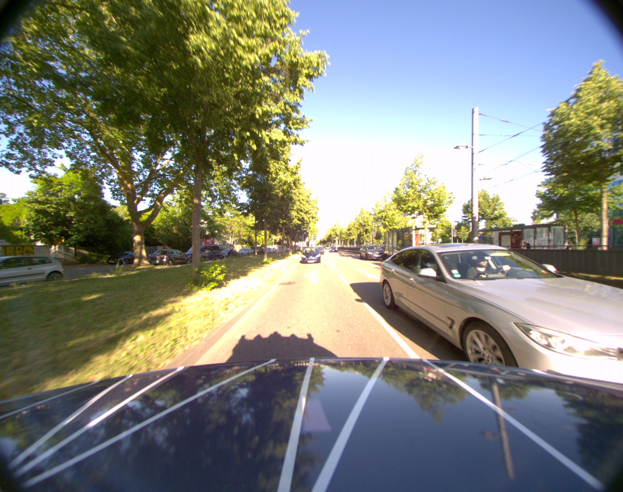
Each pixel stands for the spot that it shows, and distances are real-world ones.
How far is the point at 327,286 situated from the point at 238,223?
6543 centimetres

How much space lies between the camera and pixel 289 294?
7813mm

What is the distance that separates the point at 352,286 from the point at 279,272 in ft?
17.7

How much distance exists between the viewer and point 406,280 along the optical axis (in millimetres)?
4291

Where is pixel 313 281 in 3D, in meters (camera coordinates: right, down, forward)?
(0.03, 1.56, 10.26)

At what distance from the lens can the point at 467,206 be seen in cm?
2667

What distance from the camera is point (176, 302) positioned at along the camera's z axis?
19.5 ft

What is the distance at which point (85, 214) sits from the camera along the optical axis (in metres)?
21.2

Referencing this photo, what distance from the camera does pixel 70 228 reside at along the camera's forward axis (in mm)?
23620

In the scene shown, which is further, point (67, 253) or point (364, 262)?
point (67, 253)

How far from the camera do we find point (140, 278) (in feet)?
33.3

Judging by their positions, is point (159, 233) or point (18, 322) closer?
point (18, 322)

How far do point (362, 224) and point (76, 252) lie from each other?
36.2 meters

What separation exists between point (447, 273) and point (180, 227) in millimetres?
39062

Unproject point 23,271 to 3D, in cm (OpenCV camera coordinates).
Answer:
(-1281, 101, 968)

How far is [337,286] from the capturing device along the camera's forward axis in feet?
29.1

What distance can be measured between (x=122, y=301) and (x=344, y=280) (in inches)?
318

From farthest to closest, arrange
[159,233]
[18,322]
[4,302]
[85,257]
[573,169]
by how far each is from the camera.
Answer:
[159,233]
[85,257]
[573,169]
[4,302]
[18,322]

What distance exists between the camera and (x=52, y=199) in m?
19.7

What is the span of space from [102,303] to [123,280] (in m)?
4.31

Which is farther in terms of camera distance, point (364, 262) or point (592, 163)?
point (364, 262)

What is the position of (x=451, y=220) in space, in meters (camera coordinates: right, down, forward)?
(22.40, -4.50, 35.40)

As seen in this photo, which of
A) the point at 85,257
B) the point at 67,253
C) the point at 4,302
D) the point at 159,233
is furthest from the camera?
the point at 159,233
